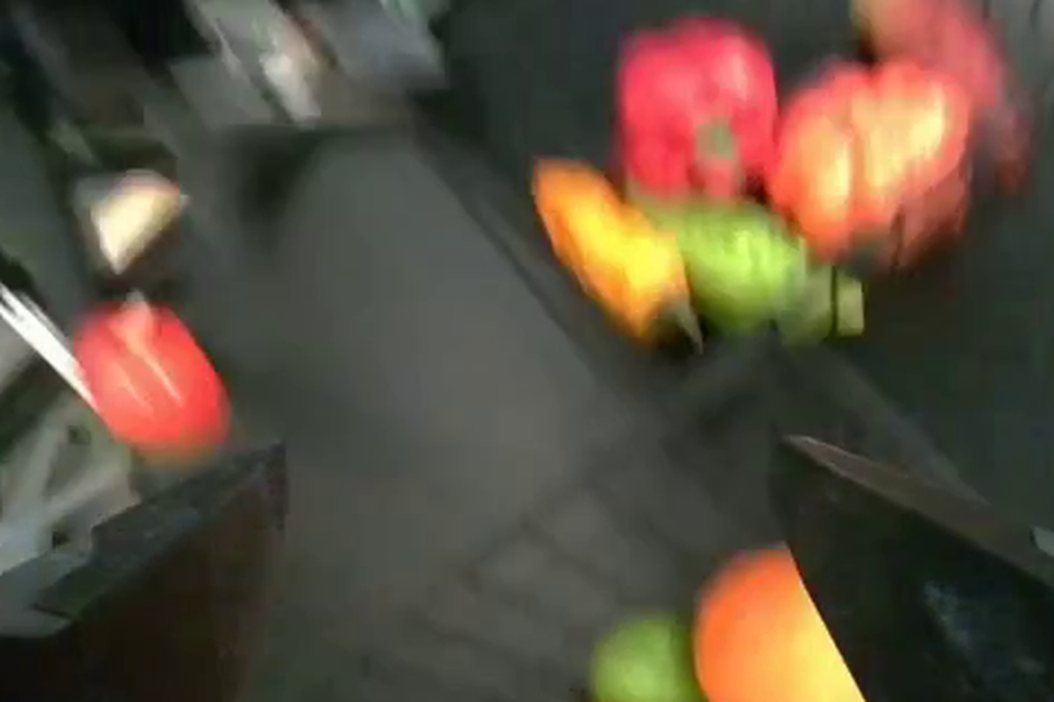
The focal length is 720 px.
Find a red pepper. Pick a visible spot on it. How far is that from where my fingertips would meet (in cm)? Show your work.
Where the fingertips would meet: at (544, 470), depth ≈ 10.9 cm
Red pepper: at (696, 67), depth ≈ 31.8 cm
Forward = object depth - fingertip depth = 31.8 - 10.9 = 20.9 cm
Right of the fingertips ≈ 8.8 cm
Down from the fingertips ≈ -14.3 cm
Distance = √(forward² + right² + down²) = √(20.9² + 8.8² + (-14.3)²) = 26.8 cm
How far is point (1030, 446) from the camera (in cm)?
28.4
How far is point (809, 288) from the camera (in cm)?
31.9
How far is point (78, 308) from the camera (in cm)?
18.8
